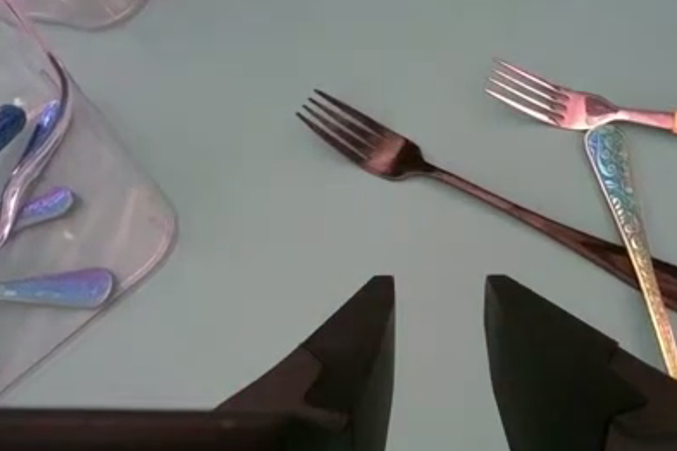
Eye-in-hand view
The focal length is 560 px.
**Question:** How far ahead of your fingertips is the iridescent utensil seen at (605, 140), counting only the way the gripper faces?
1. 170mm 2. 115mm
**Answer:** 1

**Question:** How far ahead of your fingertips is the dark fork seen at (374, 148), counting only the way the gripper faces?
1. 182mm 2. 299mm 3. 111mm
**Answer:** 1

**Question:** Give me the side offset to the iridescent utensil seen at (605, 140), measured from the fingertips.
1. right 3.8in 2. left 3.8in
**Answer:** 1

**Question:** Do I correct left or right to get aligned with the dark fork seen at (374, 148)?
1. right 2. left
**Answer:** 2

